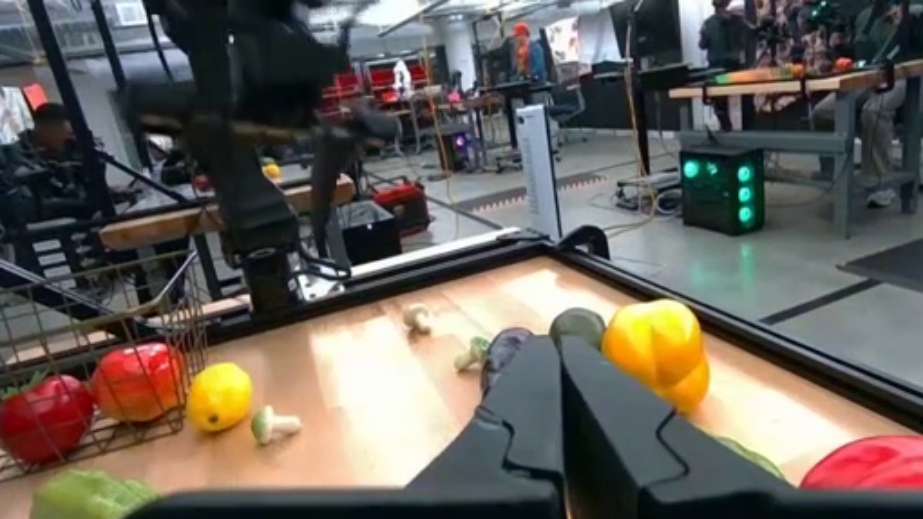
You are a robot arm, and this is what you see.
If I'm the end effector, what's the offset to the red pepper at (880, 463) from my fingertips in centimetres? -> 16.5 cm right; 12.0 cm down; 12.2 cm forward
